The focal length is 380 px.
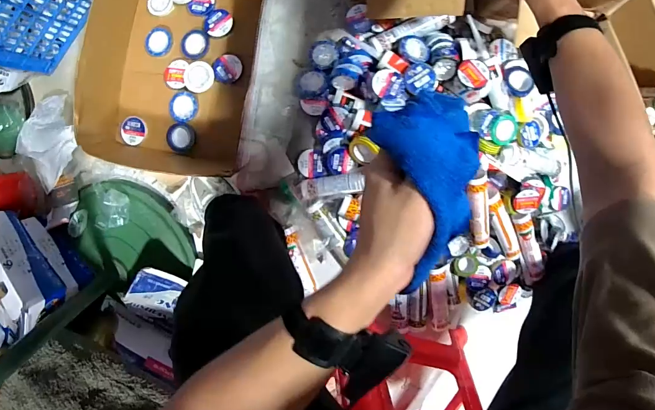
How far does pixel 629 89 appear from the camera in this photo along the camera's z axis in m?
0.243

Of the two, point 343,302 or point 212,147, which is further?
point 212,147

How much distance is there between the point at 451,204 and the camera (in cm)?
28.2

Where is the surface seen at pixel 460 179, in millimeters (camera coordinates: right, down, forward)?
(103, -18, 285)

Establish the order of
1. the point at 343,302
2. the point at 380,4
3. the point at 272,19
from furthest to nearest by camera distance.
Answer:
the point at 272,19 > the point at 380,4 > the point at 343,302

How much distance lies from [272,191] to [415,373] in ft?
2.282

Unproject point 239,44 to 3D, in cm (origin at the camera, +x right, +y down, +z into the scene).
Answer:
(-20.9, -36.4, 81.5)

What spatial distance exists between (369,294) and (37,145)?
0.960 meters

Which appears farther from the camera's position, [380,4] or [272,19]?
[272,19]

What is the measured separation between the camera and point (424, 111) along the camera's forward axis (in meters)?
0.278

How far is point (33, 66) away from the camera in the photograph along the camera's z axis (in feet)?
2.447

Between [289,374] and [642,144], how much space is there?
338mm

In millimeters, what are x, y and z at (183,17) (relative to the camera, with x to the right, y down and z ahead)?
(-353, -434, 790)

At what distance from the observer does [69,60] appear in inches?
32.39

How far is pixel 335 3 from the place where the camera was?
31.77 inches

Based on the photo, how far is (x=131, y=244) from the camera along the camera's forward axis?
34.05 inches

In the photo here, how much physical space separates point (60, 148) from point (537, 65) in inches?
39.57

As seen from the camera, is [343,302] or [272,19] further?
[272,19]

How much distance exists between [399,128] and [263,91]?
63.4 cm

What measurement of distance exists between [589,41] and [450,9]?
436mm

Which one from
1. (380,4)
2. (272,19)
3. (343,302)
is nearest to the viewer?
(343,302)

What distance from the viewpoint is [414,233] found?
0.910 ft

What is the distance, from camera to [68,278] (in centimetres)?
76.7
